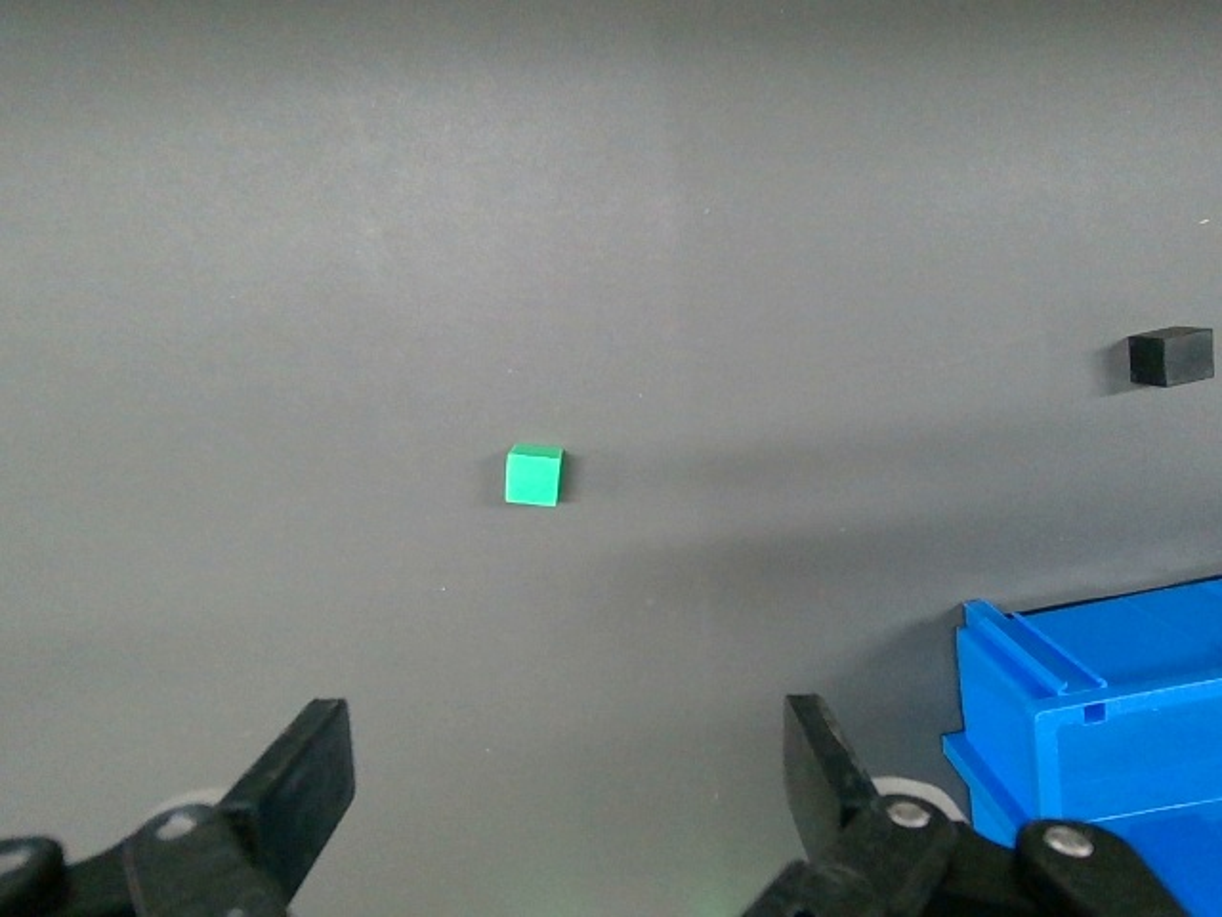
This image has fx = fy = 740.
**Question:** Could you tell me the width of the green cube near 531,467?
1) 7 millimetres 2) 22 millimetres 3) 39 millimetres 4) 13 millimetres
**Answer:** 3

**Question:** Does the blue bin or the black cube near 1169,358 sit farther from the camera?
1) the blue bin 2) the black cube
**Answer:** 2

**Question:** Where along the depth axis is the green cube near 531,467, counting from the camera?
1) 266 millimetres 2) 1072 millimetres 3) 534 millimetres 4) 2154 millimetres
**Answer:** 3

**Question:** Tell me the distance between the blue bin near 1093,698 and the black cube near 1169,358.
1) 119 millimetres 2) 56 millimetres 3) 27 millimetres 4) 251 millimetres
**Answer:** 4

